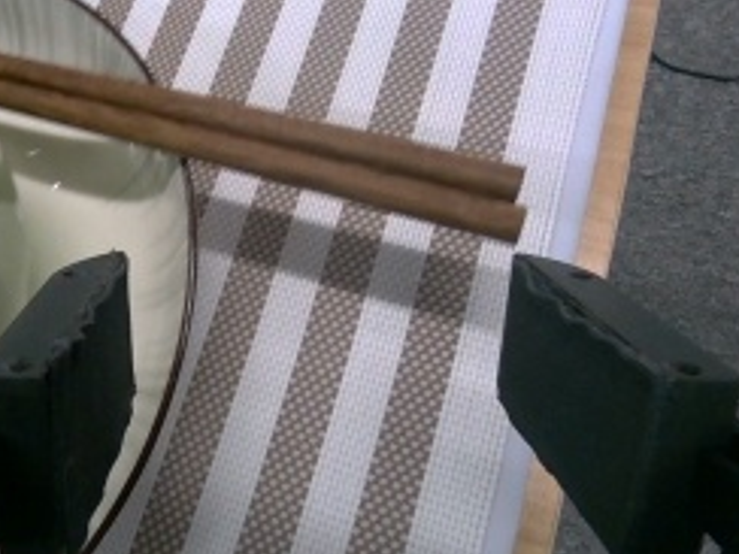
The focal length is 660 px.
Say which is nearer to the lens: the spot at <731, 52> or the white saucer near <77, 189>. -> the white saucer near <77, 189>
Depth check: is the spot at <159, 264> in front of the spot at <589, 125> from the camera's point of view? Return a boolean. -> true
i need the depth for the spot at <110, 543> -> 142 millimetres
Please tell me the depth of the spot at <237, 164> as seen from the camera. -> 127 millimetres
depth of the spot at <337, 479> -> 145 millimetres
